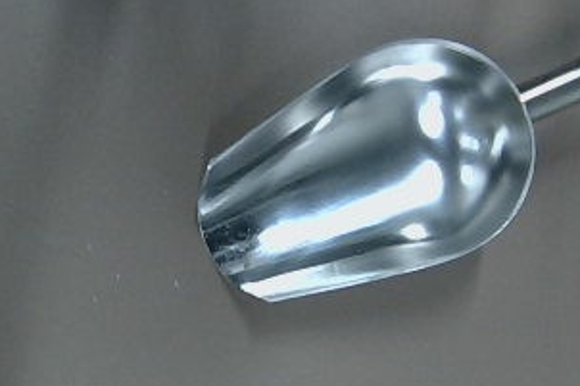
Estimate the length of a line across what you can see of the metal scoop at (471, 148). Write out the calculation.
Physical size: about 8.8 cm
Opposite edges: (417, 40), (508, 222)
Apparent size = sqrt((508 - 417)^2 + (222 - 40)^2) = 203 px
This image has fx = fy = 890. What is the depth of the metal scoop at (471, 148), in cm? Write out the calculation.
Distance = focal length * physical size / apparent size = 890 * 8.8 / 203 = 38.6 cm
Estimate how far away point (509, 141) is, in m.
0.387
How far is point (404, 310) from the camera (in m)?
0.422
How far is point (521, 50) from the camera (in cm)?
43.7
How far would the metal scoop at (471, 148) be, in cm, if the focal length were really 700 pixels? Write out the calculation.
Distance = focal length * physical size / apparent size = 700 * 8.8 / 203 = 30.3 cm
